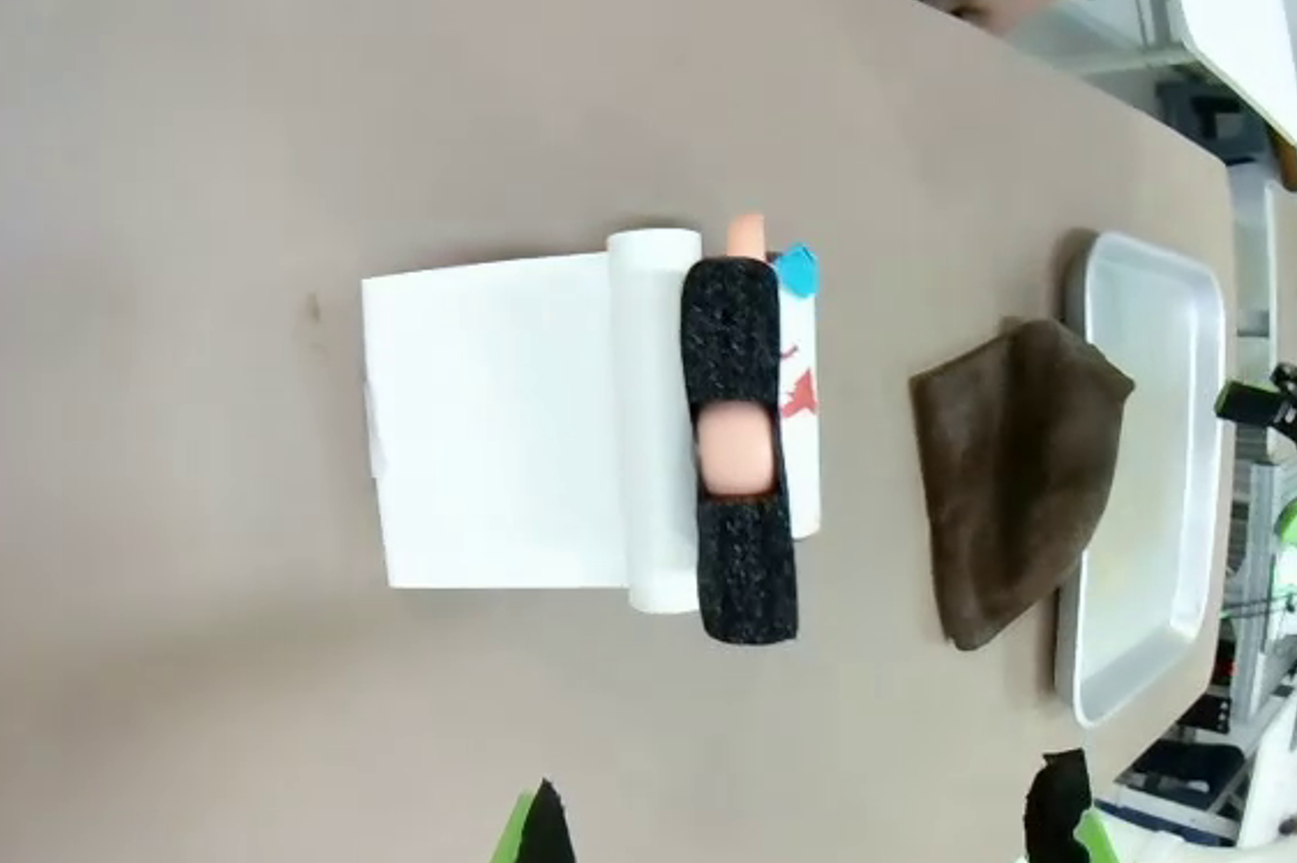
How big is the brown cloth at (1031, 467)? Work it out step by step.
Physical span ≈ 15.8 cm
Edge pixels: (1015, 330), (1047, 594)
Span in pixels = √((1047 - 1015)² + (594 - 330)²) = 266 px
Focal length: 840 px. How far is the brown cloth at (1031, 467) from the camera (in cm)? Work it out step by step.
Depth = focal length · physical span / span in pixels = 840 · 15.8 / 266 = 49.9 cm
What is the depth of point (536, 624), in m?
0.31
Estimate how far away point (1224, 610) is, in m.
1.62
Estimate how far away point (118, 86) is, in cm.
18.1
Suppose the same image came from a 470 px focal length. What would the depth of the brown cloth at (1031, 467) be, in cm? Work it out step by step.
Depth = focal length · physical span / span in pixels = 470 · 15.8 / 266 = 27.9 cm
